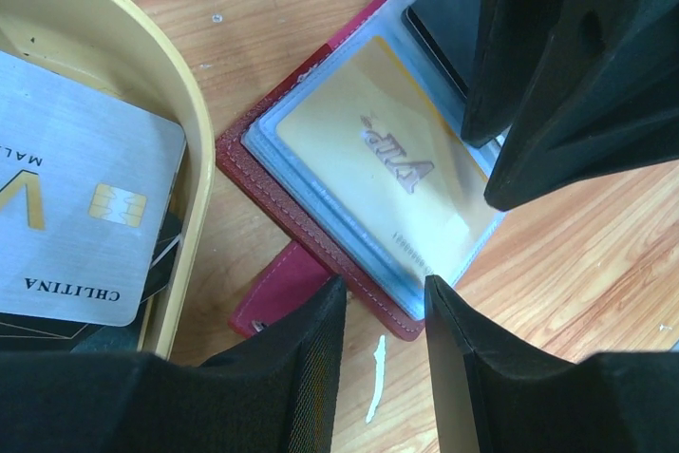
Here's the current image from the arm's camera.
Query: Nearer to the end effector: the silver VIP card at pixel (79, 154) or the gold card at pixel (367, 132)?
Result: the gold card
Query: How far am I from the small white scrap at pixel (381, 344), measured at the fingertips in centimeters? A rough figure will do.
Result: about 3 cm
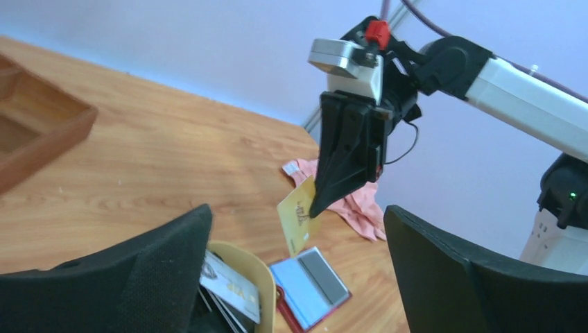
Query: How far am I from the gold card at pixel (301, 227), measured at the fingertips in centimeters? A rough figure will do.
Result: about 17 cm
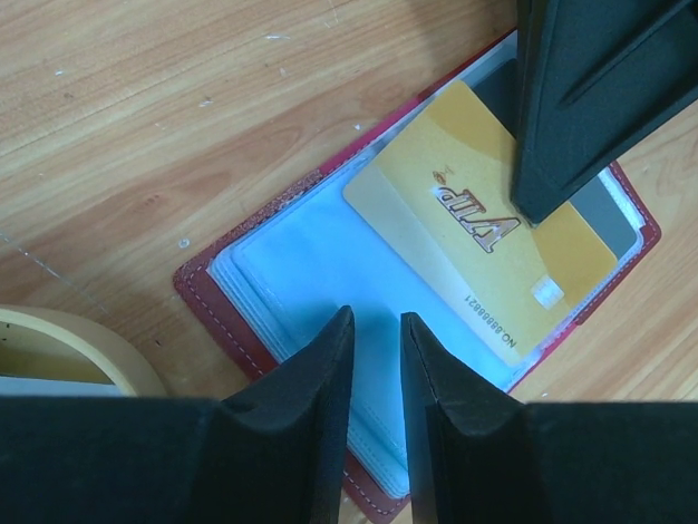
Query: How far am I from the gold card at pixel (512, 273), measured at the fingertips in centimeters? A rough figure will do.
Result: about 5 cm
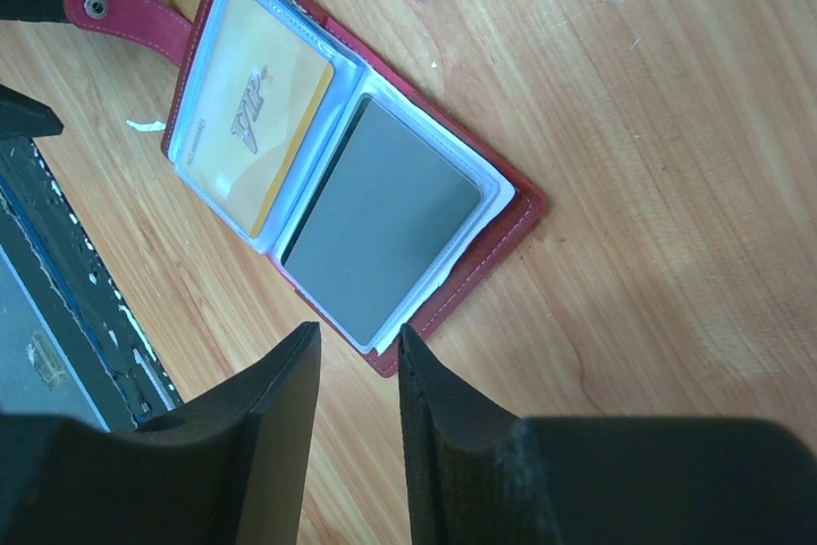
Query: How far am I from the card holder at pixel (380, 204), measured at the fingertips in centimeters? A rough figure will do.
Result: about 5 cm
